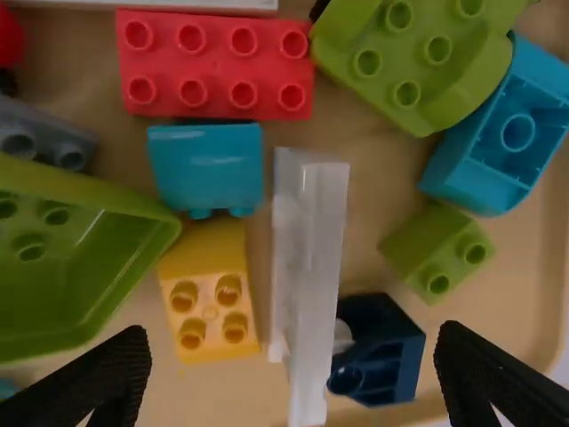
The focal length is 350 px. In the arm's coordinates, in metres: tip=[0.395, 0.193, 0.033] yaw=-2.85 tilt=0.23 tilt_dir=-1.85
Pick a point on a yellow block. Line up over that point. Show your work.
Yellow block: pixel (202, 273)
Spot straight below the gripper: (283, 293)
Offset right in the picture ≈ -0.028 m
Offset up in the picture ≈ 0.008 m
Picture right, in the arm's axes = (cos(yaw), sin(yaw)) = (cos(-2.85), sin(-2.85)) = (-0.958, -0.287)
Picture up, in the arm's axes = (-sin(yaw), cos(yaw)) = (0.287, -0.958)
Move = offset right * picture right + offset up * picture up = -0.028 * (-0.958, -0.287) + 0.008 * (0.287, -0.958) = (0.029, 0.000) m
New position = tip + move = (0.395, 0.193) + (0.029, 0.000) = (0.424, 0.193) m
Distance to move = sqrt(0.029^2 + 0.000^2) = 0.029 m
Already lined up (within 0.02 m)? 0.029 >= 0.02, so no
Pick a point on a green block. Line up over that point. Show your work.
Green block: pixel (441, 245)
Spot straight below the gripper: (283, 293)
Offset right in the picture ≈ 0.057 m
Offset up in the picture ≈ 0.015 m
Picture right, in the arm's axes = (cos(yaw), sin(yaw)) = (cos(-2.85), sin(-2.85)) = (-0.958, -0.287)
Picture up, in the arm's axes = (-sin(yaw), cos(yaw)) = (0.287, -0.958)
Move = offset right * picture right + offset up * picture up = 0.057 * (-0.958, -0.287) + 0.015 * (0.287, -0.958) = (-0.050, -0.031) m
New position = tip + move = (0.395, 0.193) + (-0.050, -0.031) = (0.345, 0.162) m
Distance to move = sqrt((-0.050)^2 + (-0.031)^2) = 0.059 m
Already lined up (within 0.02 m)? 0.059 >= 0.02, so no
